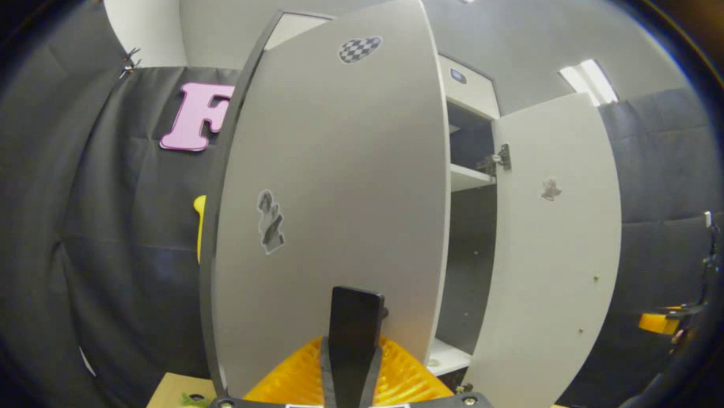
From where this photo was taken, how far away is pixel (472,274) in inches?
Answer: 20.4 in
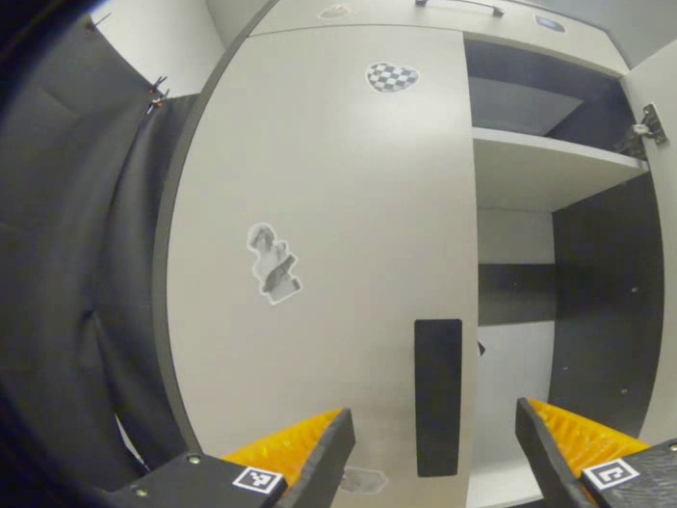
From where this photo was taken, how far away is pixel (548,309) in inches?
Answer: 17.8 in
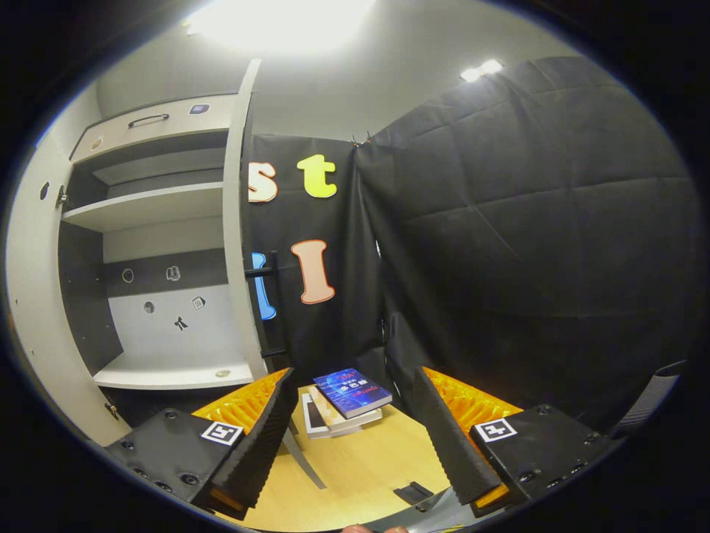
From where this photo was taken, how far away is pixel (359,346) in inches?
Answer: 42.3 in
